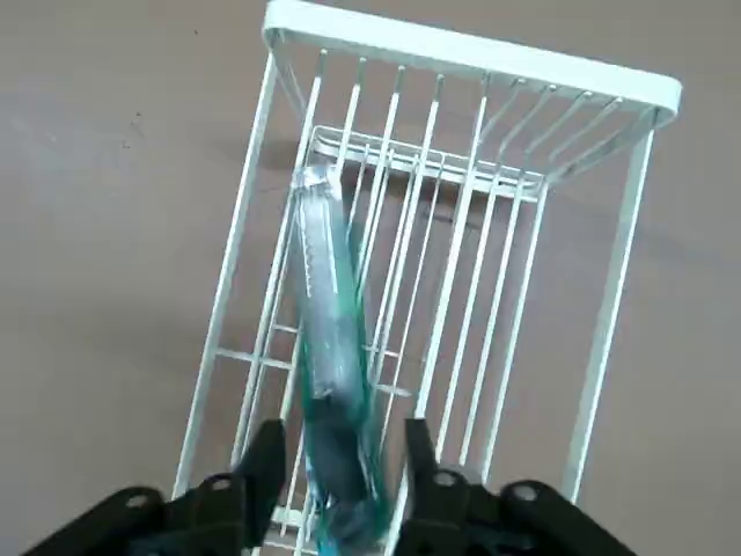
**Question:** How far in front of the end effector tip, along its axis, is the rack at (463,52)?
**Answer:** approximately 4.0 cm

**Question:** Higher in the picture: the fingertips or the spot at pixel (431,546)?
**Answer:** the fingertips

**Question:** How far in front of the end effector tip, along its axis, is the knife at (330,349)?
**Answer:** approximately 3.0 cm

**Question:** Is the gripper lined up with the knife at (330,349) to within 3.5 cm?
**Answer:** yes

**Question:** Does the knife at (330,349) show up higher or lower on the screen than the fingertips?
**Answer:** higher

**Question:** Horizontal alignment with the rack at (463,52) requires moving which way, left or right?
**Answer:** right

